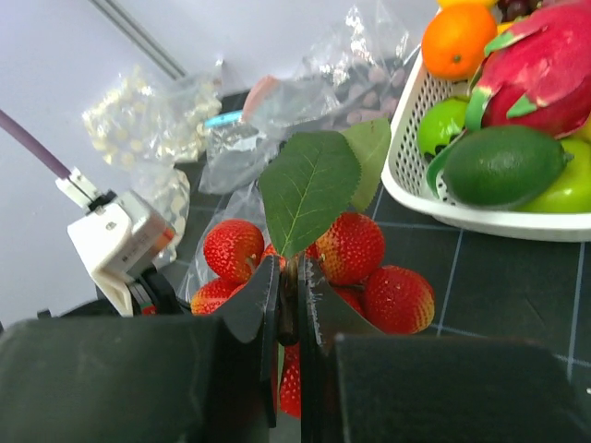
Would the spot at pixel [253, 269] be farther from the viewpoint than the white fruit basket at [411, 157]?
no

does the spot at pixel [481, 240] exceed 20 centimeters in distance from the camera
yes

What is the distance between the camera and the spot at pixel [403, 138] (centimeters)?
The camera is separated from the spot at pixel [403, 138] by 39.9 centimeters.

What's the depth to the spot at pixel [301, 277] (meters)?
The spot at pixel [301, 277] lies at roughly 0.113 meters from the camera.

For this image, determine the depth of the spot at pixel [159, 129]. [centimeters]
The z-distance from the camera to the spot at pixel [159, 129] is 71.3 centimeters.

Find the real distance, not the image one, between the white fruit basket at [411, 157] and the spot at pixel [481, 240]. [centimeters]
Between the white fruit basket at [411, 157] and the spot at pixel [481, 240], the distance is 11.8 centimeters.

